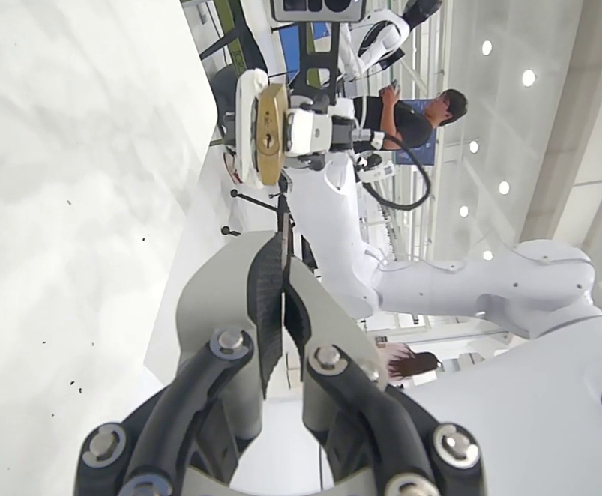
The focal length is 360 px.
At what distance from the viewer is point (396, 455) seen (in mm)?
65

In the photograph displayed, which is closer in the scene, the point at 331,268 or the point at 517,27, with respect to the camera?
the point at 331,268

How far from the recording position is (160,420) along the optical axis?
0.229 feet

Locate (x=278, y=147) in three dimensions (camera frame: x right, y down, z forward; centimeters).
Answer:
(-1.2, -5.1, 18.6)

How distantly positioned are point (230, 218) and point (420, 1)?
1.811 meters

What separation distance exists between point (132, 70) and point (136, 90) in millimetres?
21

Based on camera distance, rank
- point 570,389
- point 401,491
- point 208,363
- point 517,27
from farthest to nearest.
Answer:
point 517,27, point 570,389, point 208,363, point 401,491

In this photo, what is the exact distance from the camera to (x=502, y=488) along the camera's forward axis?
0.278 meters

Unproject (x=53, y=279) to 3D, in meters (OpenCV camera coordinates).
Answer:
(-0.163, 0.021, 0.227)

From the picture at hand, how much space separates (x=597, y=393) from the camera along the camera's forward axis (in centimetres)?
30.0

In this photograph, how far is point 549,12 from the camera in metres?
3.602

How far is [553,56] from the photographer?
3.697m

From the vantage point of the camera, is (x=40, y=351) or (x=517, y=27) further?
(x=517, y=27)

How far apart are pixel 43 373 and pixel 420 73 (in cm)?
604.1

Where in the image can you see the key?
[285,237]

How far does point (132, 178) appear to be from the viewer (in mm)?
339

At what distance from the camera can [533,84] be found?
4.030m

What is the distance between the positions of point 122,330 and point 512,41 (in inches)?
207.90
